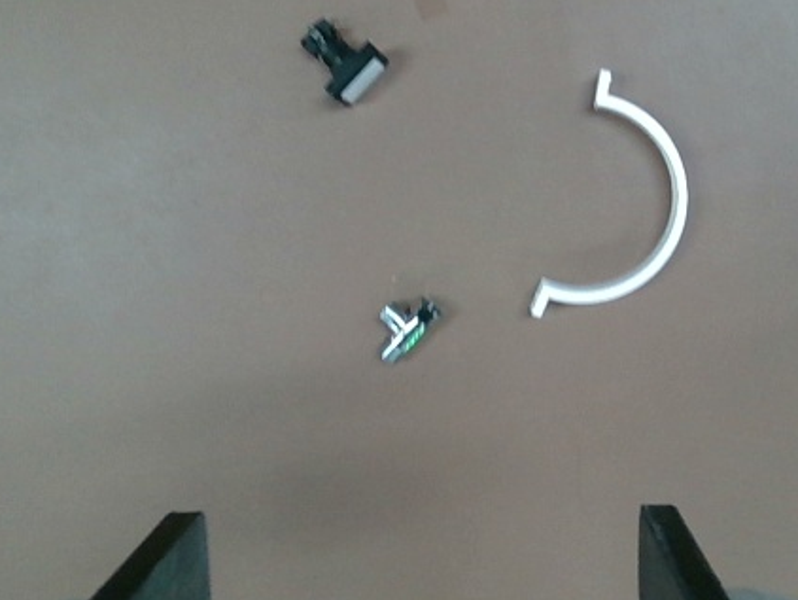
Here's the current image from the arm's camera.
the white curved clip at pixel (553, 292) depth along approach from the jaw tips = 41 centimeters
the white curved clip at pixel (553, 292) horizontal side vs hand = right
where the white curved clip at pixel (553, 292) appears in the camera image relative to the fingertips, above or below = above
